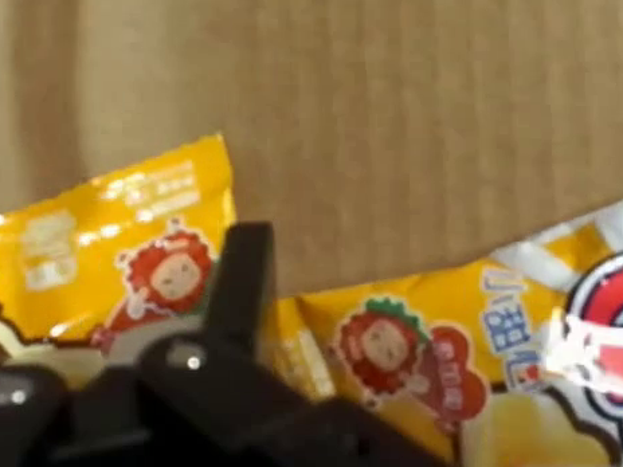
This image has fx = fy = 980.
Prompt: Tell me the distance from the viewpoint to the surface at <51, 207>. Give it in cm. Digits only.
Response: 17.8

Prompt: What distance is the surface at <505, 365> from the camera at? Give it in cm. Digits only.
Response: 16.7

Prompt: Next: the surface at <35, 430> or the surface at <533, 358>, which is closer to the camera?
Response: surface at <35, 430>

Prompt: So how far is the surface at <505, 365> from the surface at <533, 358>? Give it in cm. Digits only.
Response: 0.5

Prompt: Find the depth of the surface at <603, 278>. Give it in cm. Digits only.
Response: 16.5

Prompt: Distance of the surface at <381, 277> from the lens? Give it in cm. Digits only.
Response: 17.9

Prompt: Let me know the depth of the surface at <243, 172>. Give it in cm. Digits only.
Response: 18.2

